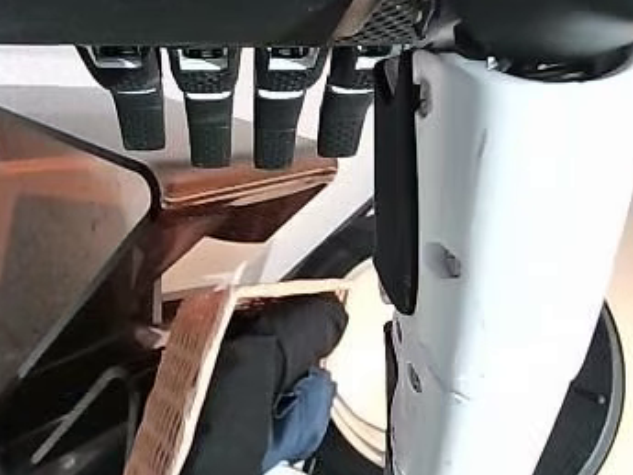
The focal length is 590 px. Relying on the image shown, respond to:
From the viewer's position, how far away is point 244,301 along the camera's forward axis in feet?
1.71

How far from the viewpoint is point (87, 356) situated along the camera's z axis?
0.80 meters

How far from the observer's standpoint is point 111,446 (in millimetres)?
823

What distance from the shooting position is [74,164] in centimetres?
73.2

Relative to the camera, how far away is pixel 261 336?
0.50m

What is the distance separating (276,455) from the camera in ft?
1.82

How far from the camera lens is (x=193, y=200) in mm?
475
